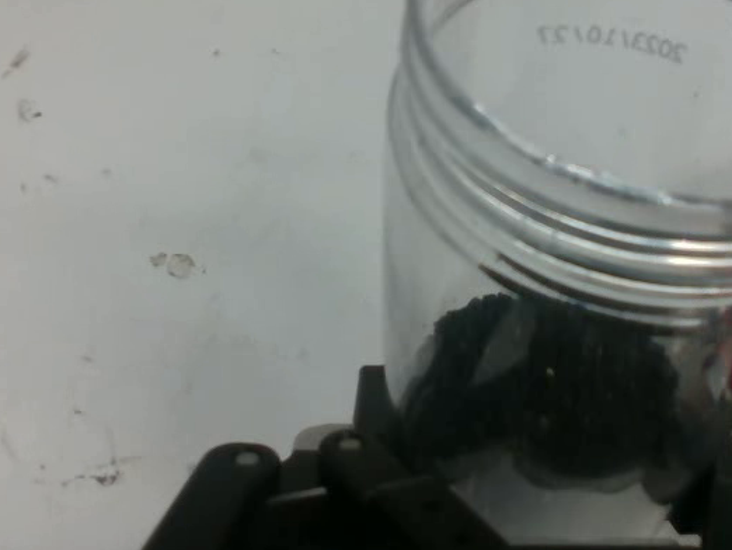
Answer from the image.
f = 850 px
Operator: Next, the distance between the spot at pixel (x=305, y=111) and the spot at pixel (x=316, y=417). In millimetres, please.
Robot: About 157 mm
Operator: How far into the scene is the spot at pixel (x=305, y=111), counting from the camera (millimetres)?
Robot: About 415 mm
Operator: dist the spot at pixel (x=295, y=295) to the spot at pixel (x=375, y=30) (millimetres)?
Robot: About 158 mm
